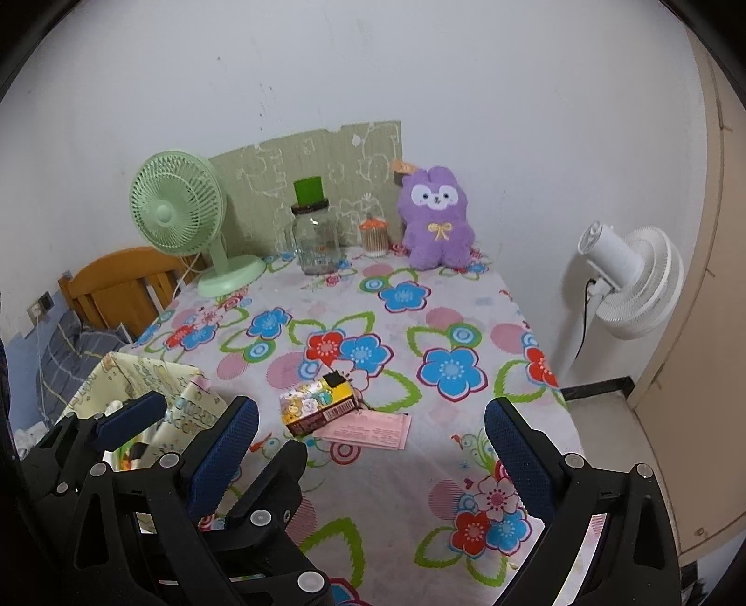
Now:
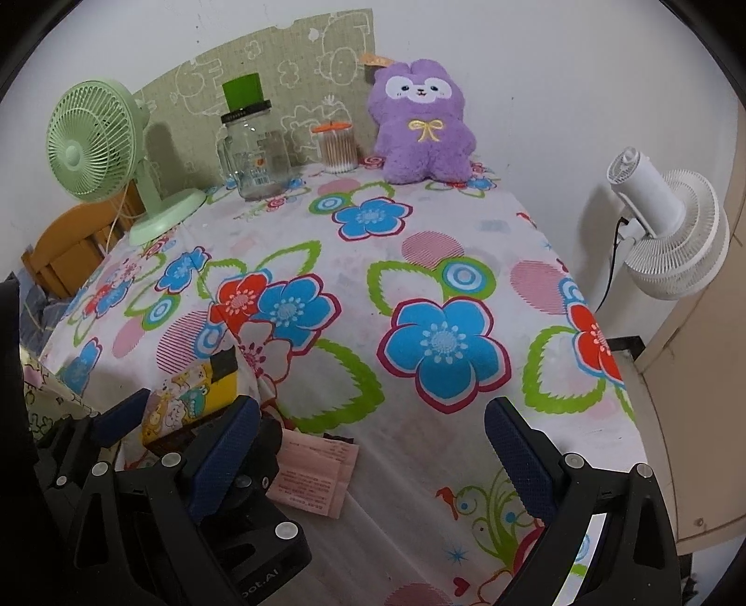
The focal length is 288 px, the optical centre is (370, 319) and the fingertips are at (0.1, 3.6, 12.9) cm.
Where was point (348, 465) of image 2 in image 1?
[406, 424]
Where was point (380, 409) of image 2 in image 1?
[420, 401]
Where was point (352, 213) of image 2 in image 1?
[391, 293]
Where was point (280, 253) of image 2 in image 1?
[347, 318]
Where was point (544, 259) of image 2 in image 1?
[514, 321]
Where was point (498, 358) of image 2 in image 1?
[481, 376]
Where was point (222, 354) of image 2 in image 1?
[329, 375]
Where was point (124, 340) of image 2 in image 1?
[228, 368]
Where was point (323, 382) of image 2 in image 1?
[389, 390]
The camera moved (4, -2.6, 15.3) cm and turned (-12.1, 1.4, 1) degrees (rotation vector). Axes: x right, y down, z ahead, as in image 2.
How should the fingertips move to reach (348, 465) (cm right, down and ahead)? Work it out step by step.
Same point in image 1: (406, 424)
Lens distortion: small
Without the rotation = (406, 424) rotated by (12.1, -1.4, -1) degrees = (398, 358)
Disparity in y = 358 - 465 = -107 px
Pixels from centre = 358 - 319 = 39 px
Depth = (focal length * move down - pixels from centre * move ahead) / disparity = (288 * (-2.6) - 39 * 15.3) / (-107) = (-748.8 - 596.7) / (-107) = -1345.5 / (-107) = 12.6 cm
Right of the camera: about -1.1 cm
Down from the camera: about 7.0 cm
Offset = (right, down, depth) - fingertips = (-1.1, 7.0, 12.6) - (0.1, 3.6, 12.9) = (-1.2, 3.4, -0.3) cm
Is that point where the fingertips would close? no
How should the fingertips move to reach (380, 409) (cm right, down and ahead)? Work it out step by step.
Same point in image 1: (420, 401)
Lens distortion: small
Without the rotation = (420, 401) rotated by (12.1, -1.4, -1) degrees = (412, 337)
Disparity in y = 337 - 409 = -72 px
Pixels from centre = 337 - 319 = 18 px
Depth = (focal length * move down - pixels from centre * move ahead) / disparity = (288 * (-2.6) - 18 * 15.3) / (-72) = (-748.8 - 275.4) / (-72) = -1024.2 / (-72) = 14.2 cm
Right of the camera: about 0.5 cm
Down from the camera: about 4.6 cm
Offset = (right, down, depth) - fingertips = (0.5, 4.6, 14.2) - (0.1, 3.6, 12.9) = (0.4, 1.0, 1.3) cm
Is that point where the fingertips would close? maybe
